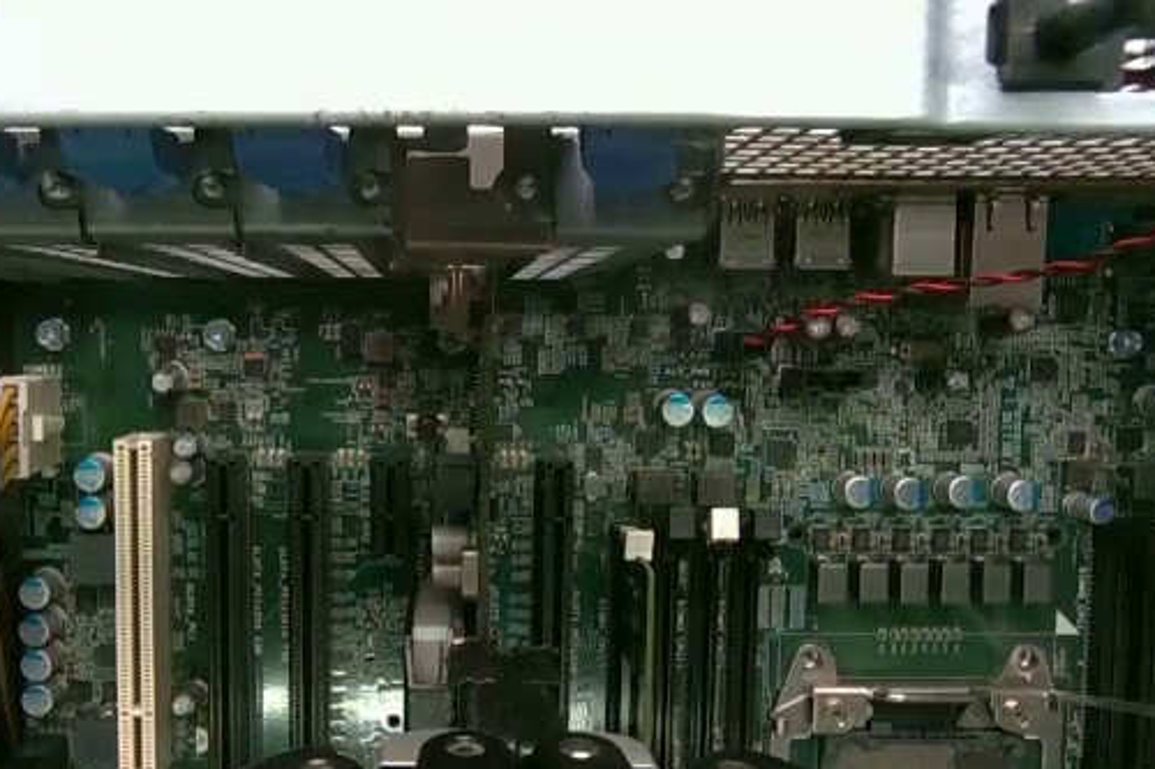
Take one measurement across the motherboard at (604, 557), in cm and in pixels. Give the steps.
Physical size ≈ 27.6 cm
Endpoints: (24, 546), (1100, 567)
Apparent size = √((1100 - 24)² + (567 - 546)²) = 1076 px
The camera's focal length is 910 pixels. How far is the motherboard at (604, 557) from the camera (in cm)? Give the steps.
Depth = focal length × physical size / apparent size = 910 × 27.6 / 1076 = 23.3 cm
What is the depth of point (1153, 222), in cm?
21.9
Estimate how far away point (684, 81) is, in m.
0.078
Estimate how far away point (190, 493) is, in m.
0.229
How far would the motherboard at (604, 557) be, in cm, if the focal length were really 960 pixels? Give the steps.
Depth = focal length × physical size / apparent size = 960 × 27.6 / 1076 = 24.6 cm
